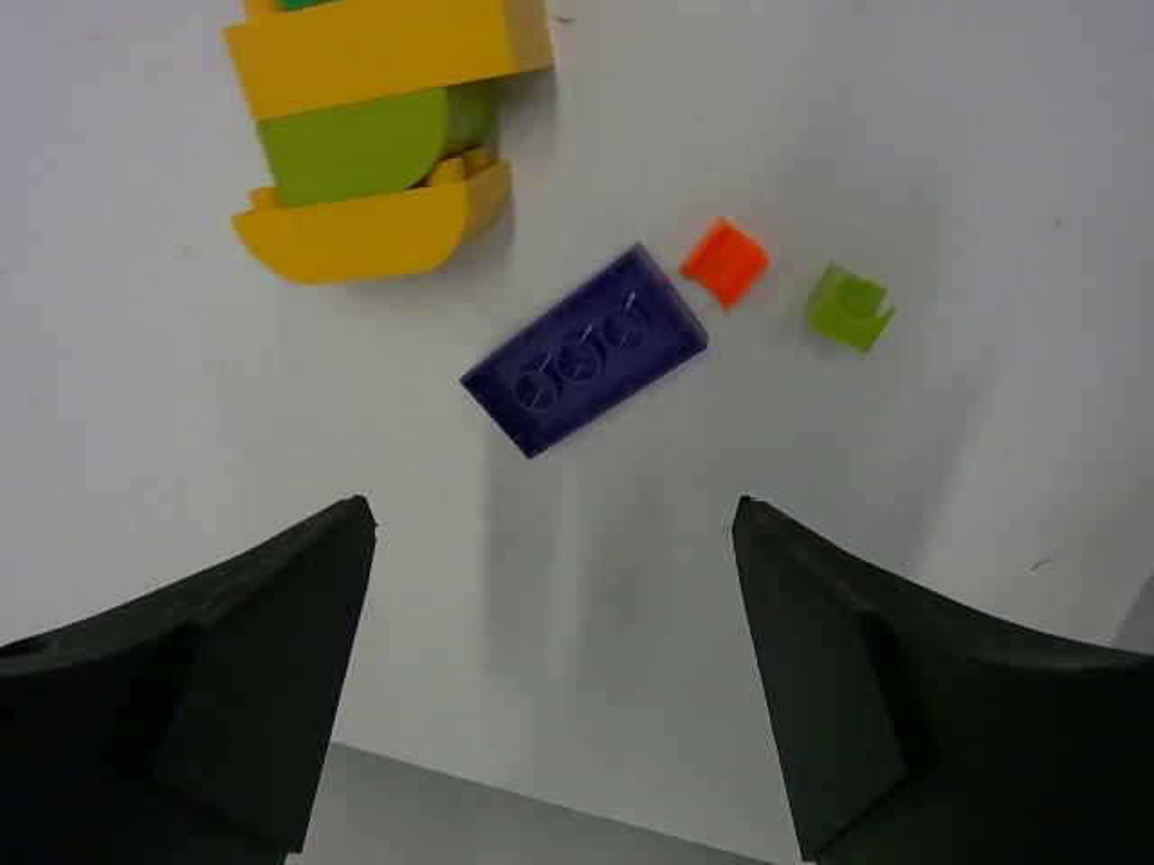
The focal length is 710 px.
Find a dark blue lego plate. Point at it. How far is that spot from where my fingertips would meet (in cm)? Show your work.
Where the fingertips would meet: pixel (551, 521), depth ≈ 14.9 cm
Dark blue lego plate: pixel (622, 332), depth ≈ 19.1 cm
Ahead = object depth − fingertip depth = 19.1 − 14.9 = 4.2 cm
Right of the fingertips ≈ 1.7 cm
Down from the fingertips ≈ -4.6 cm
Straight-line distance = √(ahead² + right² + down²) = √(4.2² + 1.7² + (-4.6)²) = 6.5 cm
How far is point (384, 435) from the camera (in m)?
0.23
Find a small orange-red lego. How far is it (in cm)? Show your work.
Location: (727, 262)
Opposite edges: (700, 244), (751, 284)
Size in the image = √((751 − 700)² + (284 − 244)²) = 65 px
True size ≈ 1.6 cm
Depth = focal length × true size ÷ size in the image = 710 × 1.6 ÷ 65 = 17.5 cm
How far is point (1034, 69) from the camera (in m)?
0.15
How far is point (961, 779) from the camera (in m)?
0.06
